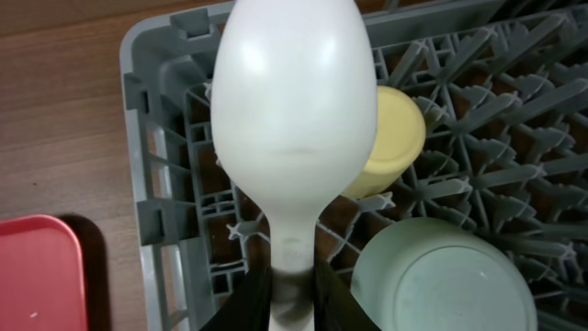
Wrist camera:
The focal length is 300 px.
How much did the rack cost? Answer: The photo can't tell us its price.
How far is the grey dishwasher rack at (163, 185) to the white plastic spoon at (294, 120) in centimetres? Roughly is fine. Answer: Approx. 19 cm.
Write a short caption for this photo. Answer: White spoon held above a grey dish rack
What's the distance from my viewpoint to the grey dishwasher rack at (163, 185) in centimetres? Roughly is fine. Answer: Approx. 23 cm.
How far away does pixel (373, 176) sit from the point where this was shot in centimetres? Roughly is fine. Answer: Approx. 19 cm.
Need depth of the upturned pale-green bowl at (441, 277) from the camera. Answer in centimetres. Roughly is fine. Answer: Approx. 19 cm.
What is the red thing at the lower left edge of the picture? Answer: It is part of a red object with a raised rim and a rounded corner, possibly a tray or plate.
